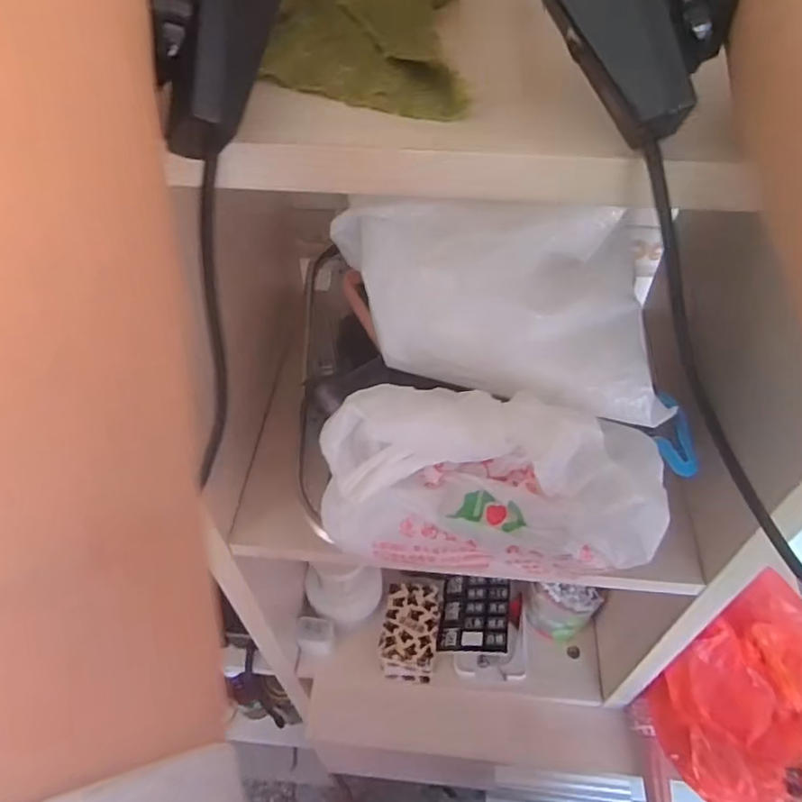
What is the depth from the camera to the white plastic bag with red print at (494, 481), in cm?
34.0
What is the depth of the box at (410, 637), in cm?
71.1
